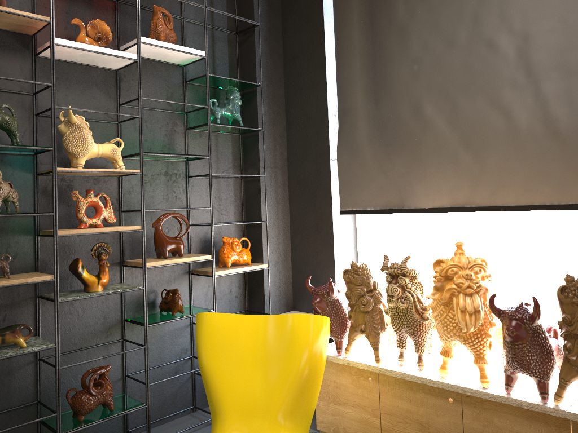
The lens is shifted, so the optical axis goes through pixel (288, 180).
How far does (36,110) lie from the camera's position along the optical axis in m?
2.79

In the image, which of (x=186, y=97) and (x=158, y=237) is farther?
(x=186, y=97)

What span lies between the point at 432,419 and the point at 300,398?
710 mm

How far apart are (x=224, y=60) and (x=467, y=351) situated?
2.59m

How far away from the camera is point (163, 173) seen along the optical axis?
11.0 feet

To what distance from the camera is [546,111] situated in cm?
262

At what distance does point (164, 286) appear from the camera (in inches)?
130

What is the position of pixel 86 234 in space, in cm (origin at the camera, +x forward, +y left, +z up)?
(268, 109, -29)

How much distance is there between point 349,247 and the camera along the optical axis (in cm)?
374

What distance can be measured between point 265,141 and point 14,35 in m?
1.77

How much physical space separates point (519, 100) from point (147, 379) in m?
2.62

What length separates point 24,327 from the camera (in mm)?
2530

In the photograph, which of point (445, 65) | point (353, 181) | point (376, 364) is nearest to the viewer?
point (376, 364)

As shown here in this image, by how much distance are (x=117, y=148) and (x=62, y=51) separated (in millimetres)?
605

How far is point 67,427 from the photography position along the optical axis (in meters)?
2.60

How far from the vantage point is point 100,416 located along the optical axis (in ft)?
8.91

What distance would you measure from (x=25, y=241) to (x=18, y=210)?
10.0 inches

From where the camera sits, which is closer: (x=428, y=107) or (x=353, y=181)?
(x=428, y=107)

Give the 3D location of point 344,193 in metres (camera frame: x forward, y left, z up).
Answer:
(3.55, -0.40, -0.09)

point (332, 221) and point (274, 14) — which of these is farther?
point (274, 14)

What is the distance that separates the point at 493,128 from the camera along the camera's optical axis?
2813mm

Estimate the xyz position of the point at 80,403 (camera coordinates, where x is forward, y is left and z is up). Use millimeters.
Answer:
(2659, 1111, -1189)

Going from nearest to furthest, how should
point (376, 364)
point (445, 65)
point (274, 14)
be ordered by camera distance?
point (376, 364) < point (445, 65) < point (274, 14)
